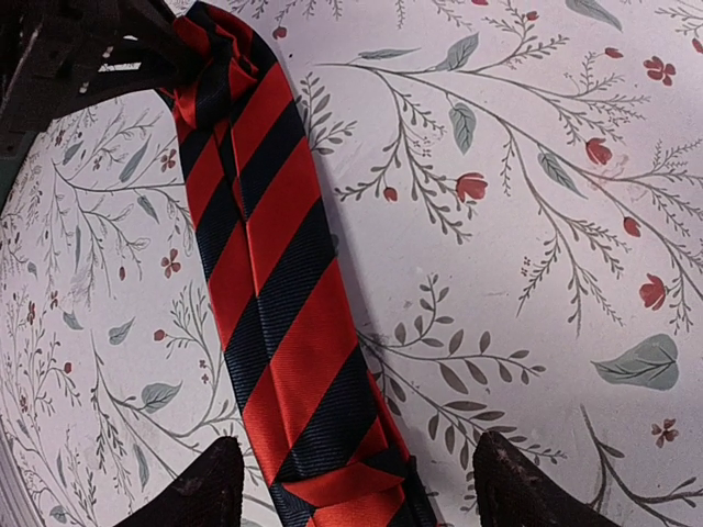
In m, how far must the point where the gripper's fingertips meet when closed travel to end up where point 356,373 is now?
0.03

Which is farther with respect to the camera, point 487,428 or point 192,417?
point 192,417

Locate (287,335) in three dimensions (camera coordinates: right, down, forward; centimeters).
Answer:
(-2.3, 2.7, 13.0)

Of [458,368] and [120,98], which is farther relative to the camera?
[120,98]

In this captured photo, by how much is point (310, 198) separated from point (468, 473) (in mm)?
116

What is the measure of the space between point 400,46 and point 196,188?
0.389ft

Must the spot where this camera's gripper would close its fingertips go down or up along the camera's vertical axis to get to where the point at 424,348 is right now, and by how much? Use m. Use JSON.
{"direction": "up", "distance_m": 0.022}

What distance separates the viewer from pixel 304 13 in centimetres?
18.2

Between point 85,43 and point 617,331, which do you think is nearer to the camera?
point 85,43

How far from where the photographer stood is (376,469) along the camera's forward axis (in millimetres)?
109

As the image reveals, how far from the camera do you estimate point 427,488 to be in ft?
0.37

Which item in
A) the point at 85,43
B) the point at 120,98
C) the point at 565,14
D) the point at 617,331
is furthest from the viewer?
the point at 120,98

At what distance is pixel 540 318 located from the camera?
11.3 cm

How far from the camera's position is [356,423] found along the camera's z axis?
116 mm

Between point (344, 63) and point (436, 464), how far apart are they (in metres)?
0.17

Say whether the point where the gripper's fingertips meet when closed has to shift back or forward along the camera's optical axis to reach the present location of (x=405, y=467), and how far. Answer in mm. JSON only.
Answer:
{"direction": "forward", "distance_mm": 19}

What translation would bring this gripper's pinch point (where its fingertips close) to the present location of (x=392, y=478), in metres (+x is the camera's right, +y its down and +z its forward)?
(0.011, 0.018, 0.014)

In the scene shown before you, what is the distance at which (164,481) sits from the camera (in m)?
0.15

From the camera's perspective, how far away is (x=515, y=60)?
0.442 feet

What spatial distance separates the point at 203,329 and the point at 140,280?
0.181 ft

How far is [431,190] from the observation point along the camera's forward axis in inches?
5.33

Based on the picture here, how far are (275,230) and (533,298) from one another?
0.10m

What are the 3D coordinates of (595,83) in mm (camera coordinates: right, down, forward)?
(101, -73, 121)

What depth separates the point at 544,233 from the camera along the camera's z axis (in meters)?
0.12

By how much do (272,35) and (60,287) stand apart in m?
0.22

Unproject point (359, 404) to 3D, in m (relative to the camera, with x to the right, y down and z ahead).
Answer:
(0.002, 0.047, 0.117)

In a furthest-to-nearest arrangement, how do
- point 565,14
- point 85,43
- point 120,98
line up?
point 120,98 → point 565,14 → point 85,43
